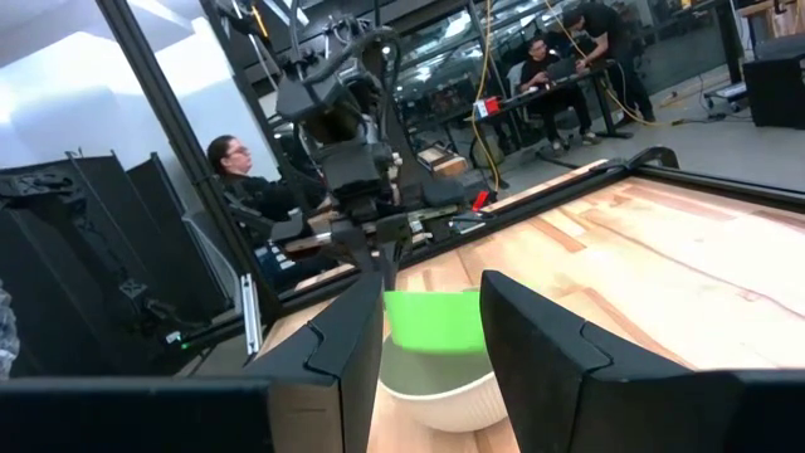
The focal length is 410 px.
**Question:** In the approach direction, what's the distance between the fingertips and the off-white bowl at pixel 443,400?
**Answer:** approx. 126 mm

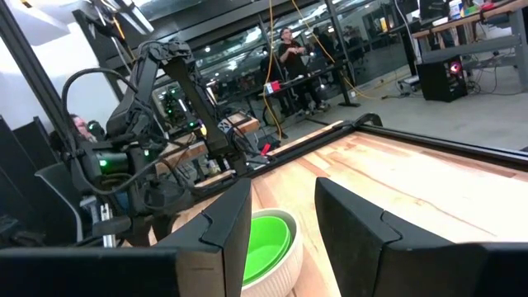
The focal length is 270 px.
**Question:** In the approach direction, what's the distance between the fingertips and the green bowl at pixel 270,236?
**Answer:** approx. 210 mm

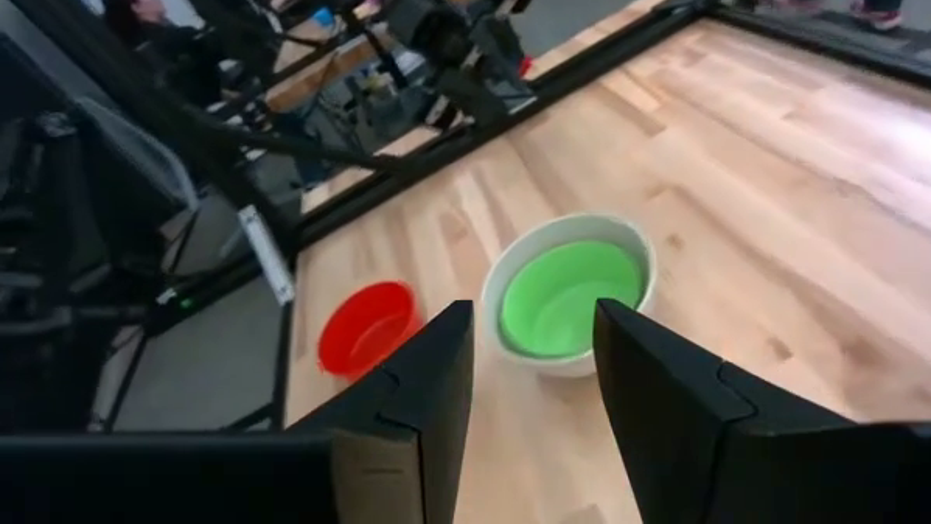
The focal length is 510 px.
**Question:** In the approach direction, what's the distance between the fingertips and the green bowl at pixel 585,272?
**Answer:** approx. 319 mm

